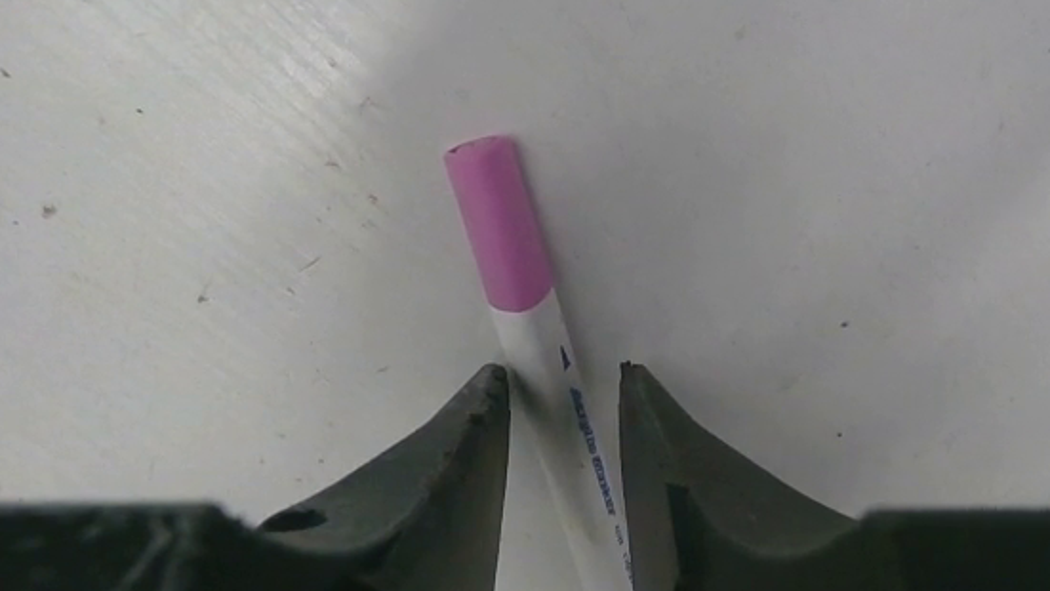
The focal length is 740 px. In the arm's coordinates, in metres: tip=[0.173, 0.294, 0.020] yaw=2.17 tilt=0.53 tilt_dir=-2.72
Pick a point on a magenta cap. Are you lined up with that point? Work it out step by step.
Magenta cap: at (484, 168)
Spot straight below the gripper: (563, 380)
Gap right in the picture ~ -0.014 m
Gap up in the picture ~ 0.043 m
Picture right, in the arm's axes = (cos(yaw), sin(yaw)) = (cos(2.17), sin(2.17)) = (-0.564, 0.826)
Picture up, in the arm's axes = (-sin(yaw), cos(yaw)) = (-0.826, -0.564)
Move = gap right * picture right + gap up * picture up = -0.014 * (-0.564, 0.826) + 0.043 * (-0.826, -0.564) = (-0.028, -0.036) m
Goal = tip + move = (0.173, 0.294) + (-0.028, -0.036) = (0.145, 0.258) m
Length of the move = sqrt((-0.028)**2 + (-0.036)**2) = 0.046 m
Lined up (within 0.02 m)? 0.046 >= 0.02, so no
